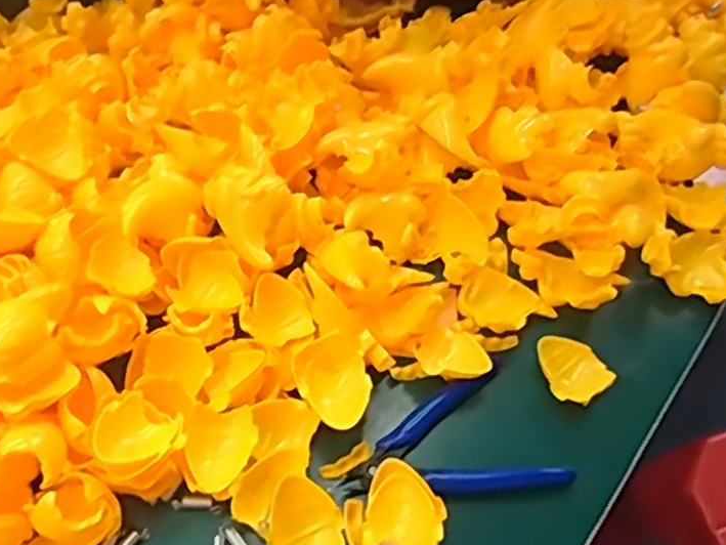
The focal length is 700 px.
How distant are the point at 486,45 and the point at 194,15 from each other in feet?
0.751

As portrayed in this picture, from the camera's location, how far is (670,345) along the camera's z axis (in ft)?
1.469

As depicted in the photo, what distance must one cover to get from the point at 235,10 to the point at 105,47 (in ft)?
0.389

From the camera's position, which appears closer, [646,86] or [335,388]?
[335,388]

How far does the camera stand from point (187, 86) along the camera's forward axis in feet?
1.731

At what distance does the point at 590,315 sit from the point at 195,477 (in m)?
0.259

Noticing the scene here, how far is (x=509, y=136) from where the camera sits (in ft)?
1.625

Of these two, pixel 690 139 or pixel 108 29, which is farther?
pixel 108 29

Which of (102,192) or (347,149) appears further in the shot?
(347,149)

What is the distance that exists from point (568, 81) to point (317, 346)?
0.934 feet

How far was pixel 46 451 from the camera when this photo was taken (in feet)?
1.124

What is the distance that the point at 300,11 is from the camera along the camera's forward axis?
1.832 ft

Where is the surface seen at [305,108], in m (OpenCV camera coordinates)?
(-0.040, -0.114, 0.483)

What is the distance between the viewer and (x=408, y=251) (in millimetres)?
471

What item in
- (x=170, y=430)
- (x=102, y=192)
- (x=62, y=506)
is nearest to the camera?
(x=62, y=506)

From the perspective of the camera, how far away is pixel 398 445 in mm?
403

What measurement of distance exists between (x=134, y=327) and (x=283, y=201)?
115mm

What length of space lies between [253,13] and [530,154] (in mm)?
243

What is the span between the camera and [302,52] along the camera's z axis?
50.2 centimetres

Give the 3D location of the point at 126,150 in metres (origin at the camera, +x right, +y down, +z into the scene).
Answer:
(-0.170, -0.088, 0.498)

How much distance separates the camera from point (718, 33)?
582 mm

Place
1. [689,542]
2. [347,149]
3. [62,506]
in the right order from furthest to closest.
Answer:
1. [689,542]
2. [347,149]
3. [62,506]

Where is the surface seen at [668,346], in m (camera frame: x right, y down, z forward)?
(0.191, 0.047, 0.447)
